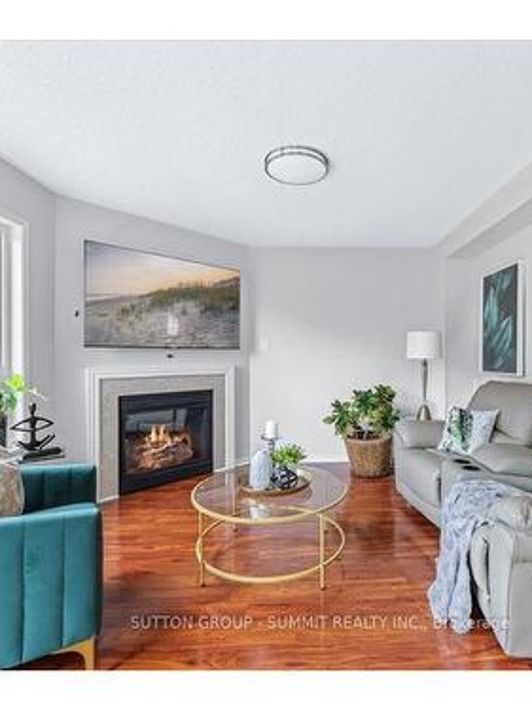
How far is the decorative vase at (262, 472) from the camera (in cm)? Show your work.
Endpoints: (262, 448), (260, 491)
Actual size: about 22.5 cm
Apparent size = sqrt((262 - 260)^2 + (491 - 448)^2) = 43 px
Focal length: about 410 px
Distance from the camera = focal length * actual size / apparent size = 410 * 22.5 / 43 = 214.5 cm
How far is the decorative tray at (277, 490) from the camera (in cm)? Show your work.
Endpoints: (245, 494), (309, 477)
Actual size: about 35.0 cm
Apparent size = sqrt((309 - 245)^2 + (494 - 477)^2) = 66 px
Distance from the camera = focal length * actual size / apparent size = 410 * 35.0 / 66 = 217.4 cm
